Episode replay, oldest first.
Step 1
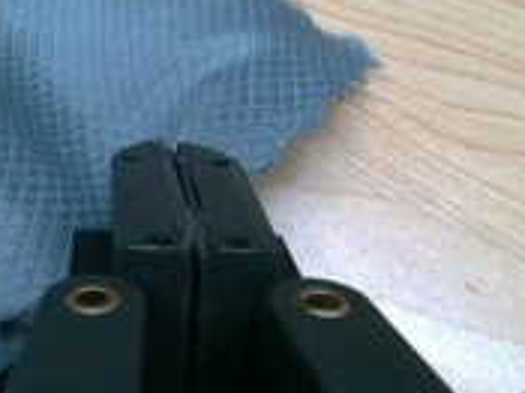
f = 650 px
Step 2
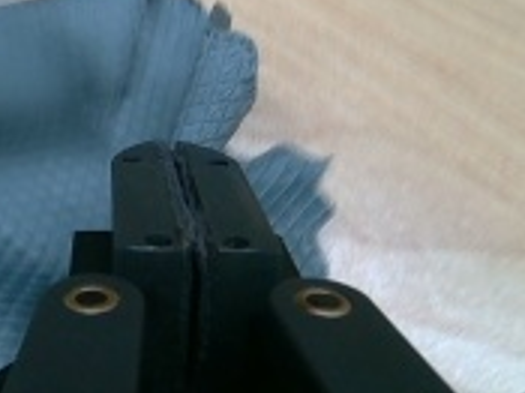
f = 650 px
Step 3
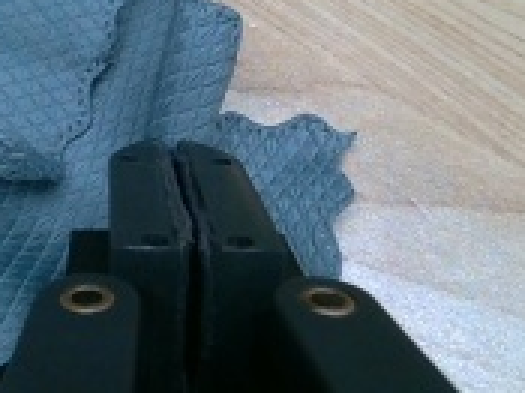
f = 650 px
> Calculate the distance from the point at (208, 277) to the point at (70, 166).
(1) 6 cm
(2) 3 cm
(2) 3 cm
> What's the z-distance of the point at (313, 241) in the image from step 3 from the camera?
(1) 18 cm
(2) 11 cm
(2) 11 cm
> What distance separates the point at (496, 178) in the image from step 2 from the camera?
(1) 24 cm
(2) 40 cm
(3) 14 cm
(3) 14 cm
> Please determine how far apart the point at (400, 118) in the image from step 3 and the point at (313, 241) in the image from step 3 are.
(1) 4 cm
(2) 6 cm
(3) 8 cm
(1) 4 cm
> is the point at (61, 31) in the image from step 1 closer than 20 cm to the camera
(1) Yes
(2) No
(1) Yes
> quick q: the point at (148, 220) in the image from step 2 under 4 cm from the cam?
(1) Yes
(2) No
(2) No
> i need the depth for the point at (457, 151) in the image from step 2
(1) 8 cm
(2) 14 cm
(2) 14 cm
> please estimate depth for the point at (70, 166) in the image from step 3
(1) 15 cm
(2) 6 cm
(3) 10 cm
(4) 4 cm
(3) 10 cm
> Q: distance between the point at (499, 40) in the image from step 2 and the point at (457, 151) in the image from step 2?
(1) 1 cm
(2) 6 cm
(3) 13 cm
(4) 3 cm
(4) 3 cm
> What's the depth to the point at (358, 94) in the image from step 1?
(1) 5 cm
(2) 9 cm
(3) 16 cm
(3) 16 cm
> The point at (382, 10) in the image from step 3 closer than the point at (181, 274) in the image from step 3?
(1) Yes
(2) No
(2) No
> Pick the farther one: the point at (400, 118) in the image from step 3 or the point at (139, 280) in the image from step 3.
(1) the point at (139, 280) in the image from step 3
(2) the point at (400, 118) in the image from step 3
(2) the point at (400, 118) in the image from step 3
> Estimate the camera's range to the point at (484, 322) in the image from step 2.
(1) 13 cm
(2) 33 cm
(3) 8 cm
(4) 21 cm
(1) 13 cm
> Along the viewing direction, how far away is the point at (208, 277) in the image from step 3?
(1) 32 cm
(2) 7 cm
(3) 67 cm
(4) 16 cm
(2) 7 cm
